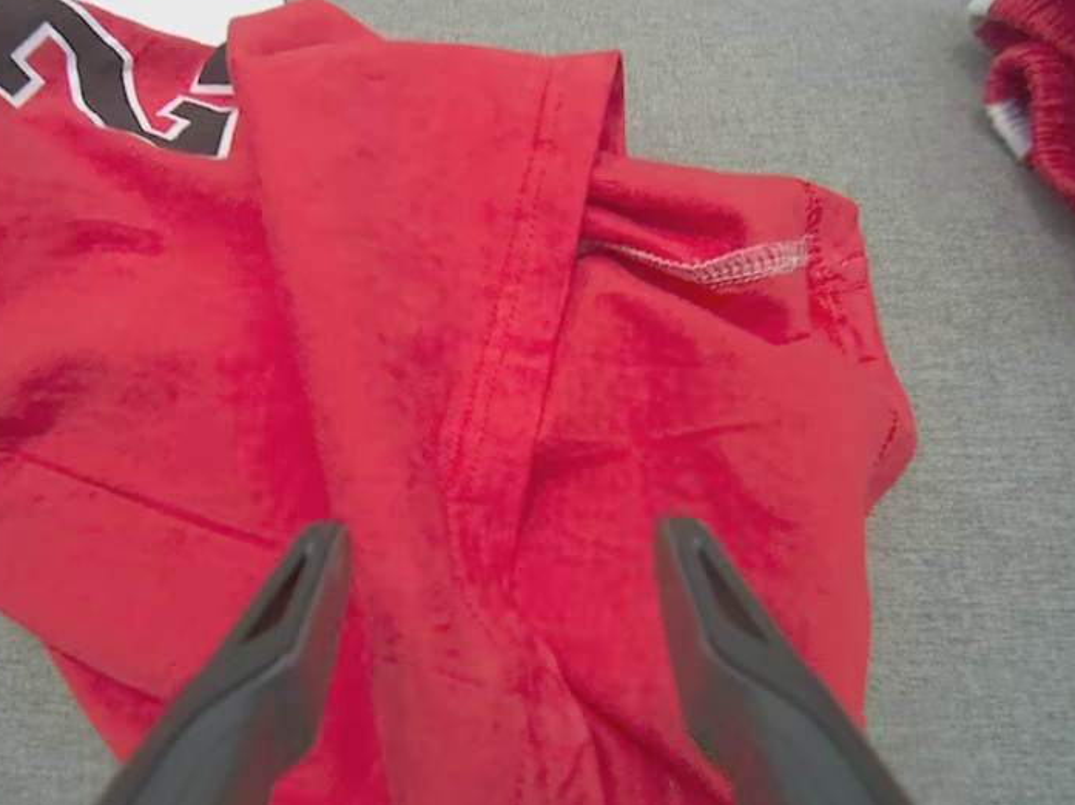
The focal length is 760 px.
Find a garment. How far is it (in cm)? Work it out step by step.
Position in the image: (133, 282)
Endpoints: (75, 692), (615, 55)
Apparent span = √((615 - 75)² + (692 - 55)²) = 835 px
Actual span ≈ 20.6 cm
Distance from the camera = focal length · actual span / apparent span = 760 · 20.6 / 835 = 18.7 cm
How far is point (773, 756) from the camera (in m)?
0.07
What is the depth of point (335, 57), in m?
0.19
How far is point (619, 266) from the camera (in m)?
0.19
